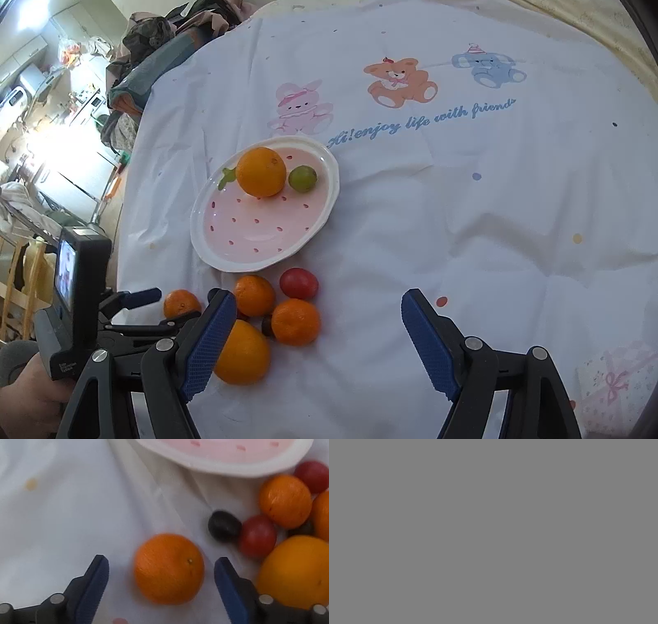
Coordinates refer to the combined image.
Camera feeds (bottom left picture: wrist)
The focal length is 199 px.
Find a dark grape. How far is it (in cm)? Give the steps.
Position in the image: (224, 525)
Opposite edges: (217, 541), (231, 513)
Size in the image = √((231 - 217)² + (541 - 513)²) = 31 px
Actual size ≈ 2.1 cm
Depth = focal length × actual size / size in the image = 199 × 2.1 / 31 = 13.5 cm
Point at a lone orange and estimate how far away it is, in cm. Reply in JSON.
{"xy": [168, 569], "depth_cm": 10.4}
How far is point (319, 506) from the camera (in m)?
0.12
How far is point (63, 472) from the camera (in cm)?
13.9
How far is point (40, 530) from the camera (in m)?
0.13
